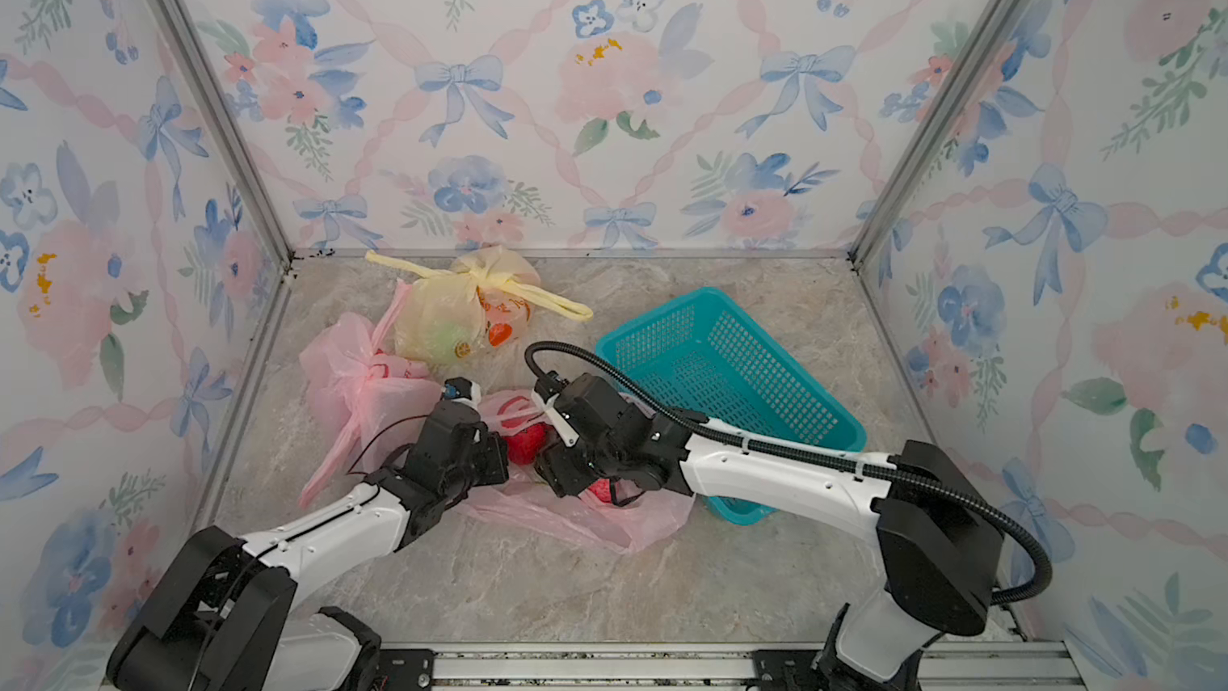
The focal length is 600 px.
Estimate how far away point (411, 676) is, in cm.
75.9
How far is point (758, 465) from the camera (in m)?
0.542
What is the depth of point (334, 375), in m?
0.867
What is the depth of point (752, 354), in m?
1.000
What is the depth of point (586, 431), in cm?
66.7
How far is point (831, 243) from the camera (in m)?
1.270
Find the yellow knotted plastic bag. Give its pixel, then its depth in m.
(484, 301), 1.044 m
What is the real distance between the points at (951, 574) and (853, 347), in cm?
72.1
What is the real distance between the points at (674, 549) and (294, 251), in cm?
93.8
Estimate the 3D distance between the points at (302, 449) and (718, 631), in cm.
67.1
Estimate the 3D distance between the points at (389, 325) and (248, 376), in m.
0.339
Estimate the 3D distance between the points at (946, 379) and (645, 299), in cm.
52.6
